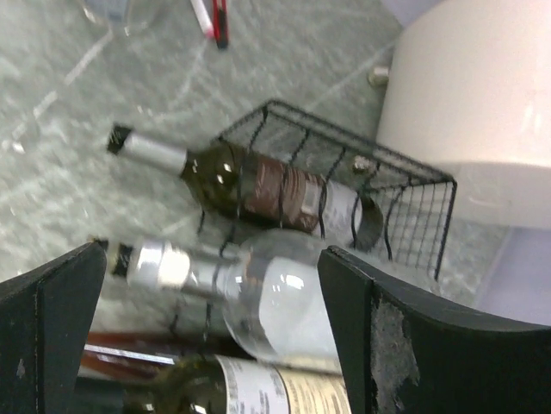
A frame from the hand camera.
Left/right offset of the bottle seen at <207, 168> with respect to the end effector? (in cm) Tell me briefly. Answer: Around 1.2 cm left.
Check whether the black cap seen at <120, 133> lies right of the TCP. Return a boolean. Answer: False
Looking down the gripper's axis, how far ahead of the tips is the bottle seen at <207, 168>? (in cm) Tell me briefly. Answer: 16.5 cm ahead.
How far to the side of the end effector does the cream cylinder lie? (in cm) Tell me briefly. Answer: Roughly 21.2 cm right.
